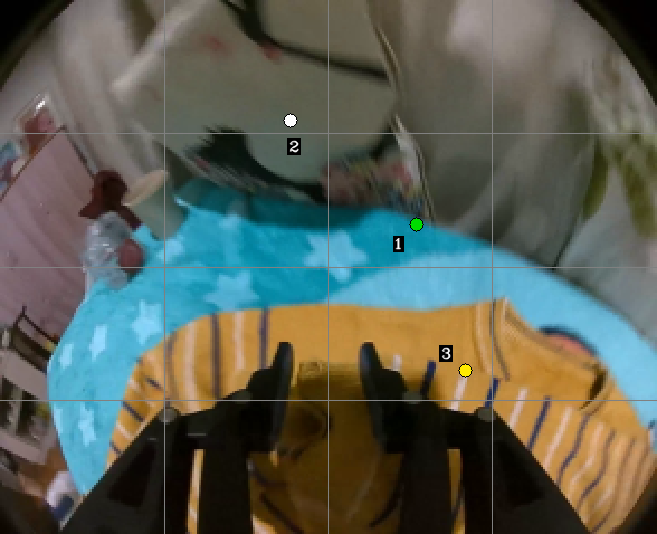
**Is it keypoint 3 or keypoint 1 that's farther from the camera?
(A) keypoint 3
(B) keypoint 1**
B

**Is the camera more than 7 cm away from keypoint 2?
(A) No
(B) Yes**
B

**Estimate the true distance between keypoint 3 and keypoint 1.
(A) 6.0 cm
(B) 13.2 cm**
B

